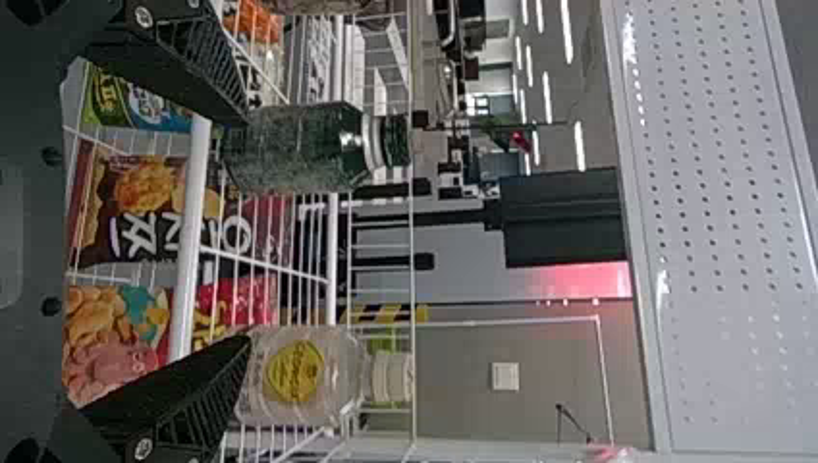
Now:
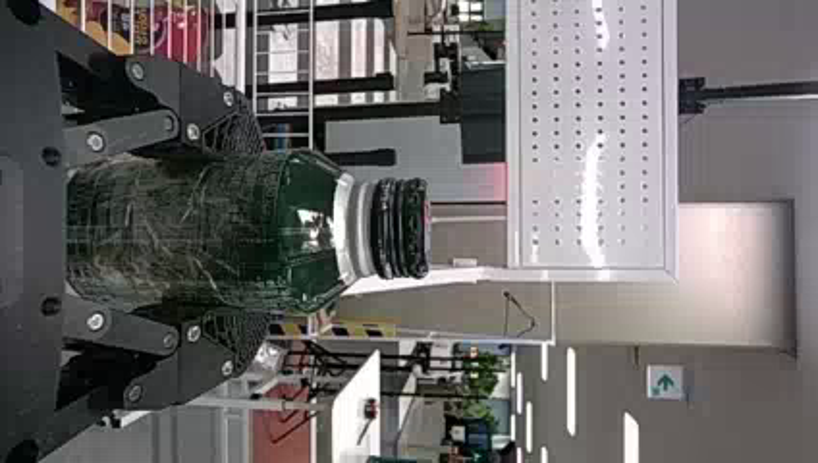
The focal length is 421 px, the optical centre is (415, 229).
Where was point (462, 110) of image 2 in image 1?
[507, 217]
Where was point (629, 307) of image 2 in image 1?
hidden
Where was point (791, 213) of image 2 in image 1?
out of view
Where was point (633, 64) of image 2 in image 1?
[773, 212]
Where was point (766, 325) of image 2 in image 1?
out of view
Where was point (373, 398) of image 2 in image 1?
out of view
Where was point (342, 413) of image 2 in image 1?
out of view
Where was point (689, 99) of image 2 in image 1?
hidden
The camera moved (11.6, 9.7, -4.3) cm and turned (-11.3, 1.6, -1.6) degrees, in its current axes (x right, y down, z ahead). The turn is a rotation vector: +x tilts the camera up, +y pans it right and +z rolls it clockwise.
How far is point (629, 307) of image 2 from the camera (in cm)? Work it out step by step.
Same point in image 1: hidden, so can't triangulate
Depth ≈ 202.2 cm
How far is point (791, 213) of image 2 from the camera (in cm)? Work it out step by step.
Same point in image 1: out of view, so can't triangulate
Depth ≈ 195.4 cm
